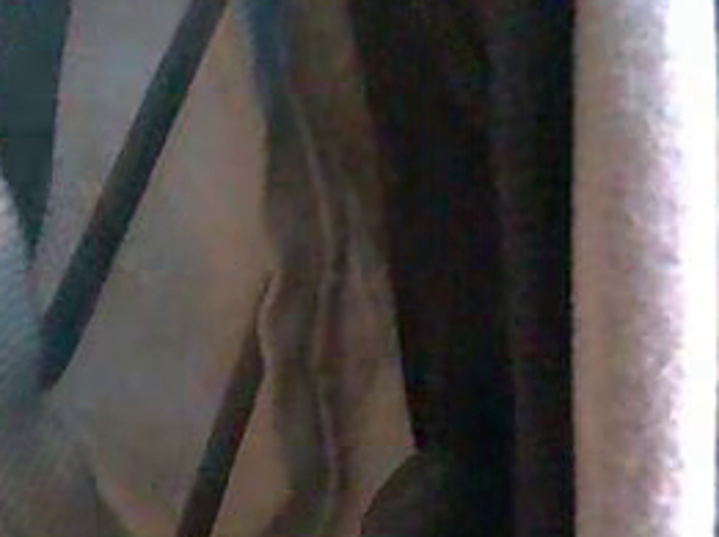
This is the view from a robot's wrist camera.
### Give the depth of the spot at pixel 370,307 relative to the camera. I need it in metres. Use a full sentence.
The distance between the lens and the spot at pixel 370,307 is 0.107 metres.

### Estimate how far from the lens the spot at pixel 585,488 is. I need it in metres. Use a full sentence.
The camera sees the spot at pixel 585,488 at a depth of 0.055 metres.

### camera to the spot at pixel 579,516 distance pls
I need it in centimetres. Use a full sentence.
The spot at pixel 579,516 has a depth from the camera of 5.6 centimetres.

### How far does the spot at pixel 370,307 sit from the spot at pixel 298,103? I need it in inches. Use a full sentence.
The vector from the spot at pixel 298,103 to the spot at pixel 370,307 has a length of 0.8 inches.

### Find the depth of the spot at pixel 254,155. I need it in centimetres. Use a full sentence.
In this image, the depth of the spot at pixel 254,155 is roughly 10.9 centimetres.

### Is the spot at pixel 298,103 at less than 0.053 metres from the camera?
No

